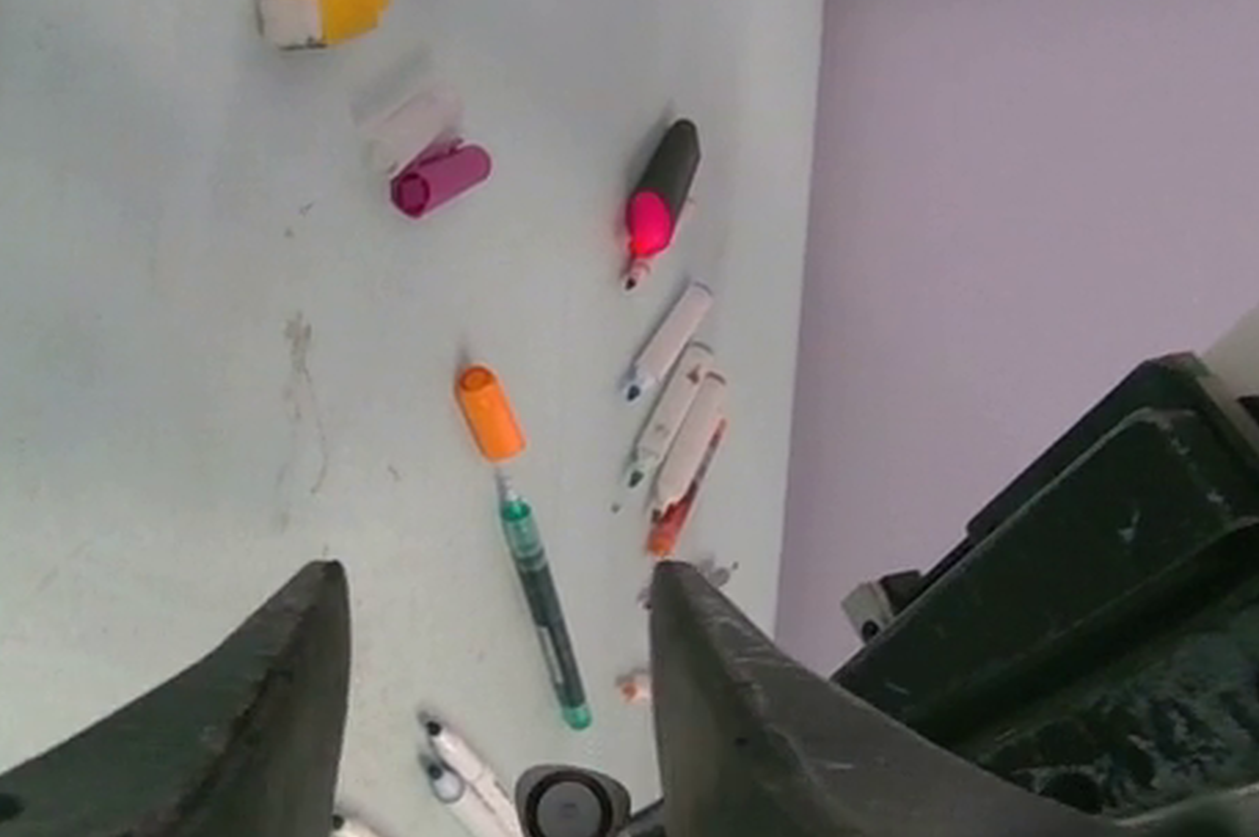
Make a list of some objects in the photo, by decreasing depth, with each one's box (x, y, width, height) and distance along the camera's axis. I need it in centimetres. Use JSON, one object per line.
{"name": "white marker", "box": [650, 372, 77, 146], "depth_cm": 55.8}
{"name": "white marker", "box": [623, 281, 91, 121], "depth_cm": 54.0}
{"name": "white marker", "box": [625, 341, 89, 149], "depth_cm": 52.9}
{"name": "red pen", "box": [625, 118, 75, 171], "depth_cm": 46.7}
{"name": "green marker", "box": [496, 471, 96, 259], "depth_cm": 37.8}
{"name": "orange marker cap", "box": [457, 366, 69, 97], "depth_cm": 34.6}
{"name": "purple marker cap", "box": [391, 140, 99, 78], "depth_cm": 31.4}

